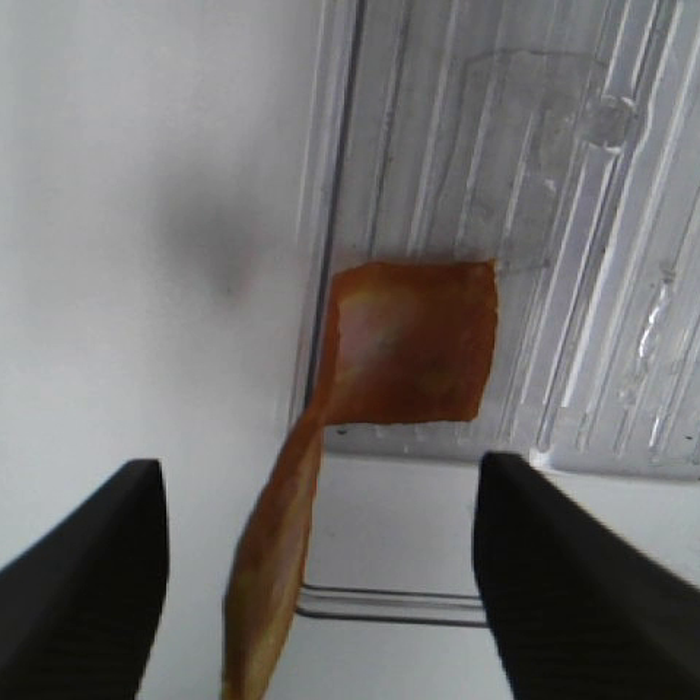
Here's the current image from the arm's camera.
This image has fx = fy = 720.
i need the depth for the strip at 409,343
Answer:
17.7 centimetres
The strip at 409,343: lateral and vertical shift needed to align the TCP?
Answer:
Right by 2.3 centimetres / up by 0.4 centimetres
